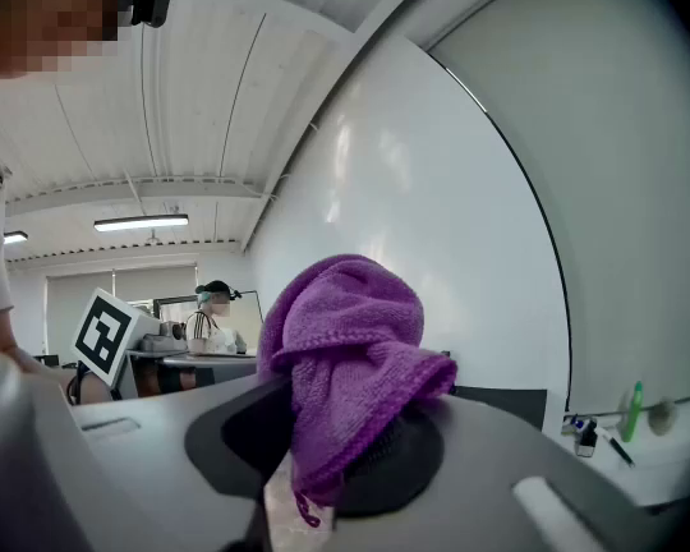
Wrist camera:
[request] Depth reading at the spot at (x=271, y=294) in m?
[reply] 3.00 m
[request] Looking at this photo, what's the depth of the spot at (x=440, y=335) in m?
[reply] 0.89 m
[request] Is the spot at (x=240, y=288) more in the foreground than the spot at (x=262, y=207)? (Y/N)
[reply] N
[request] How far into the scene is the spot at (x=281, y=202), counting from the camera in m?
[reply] 2.30 m
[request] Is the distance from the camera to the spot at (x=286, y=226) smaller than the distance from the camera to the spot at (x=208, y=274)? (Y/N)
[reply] Y
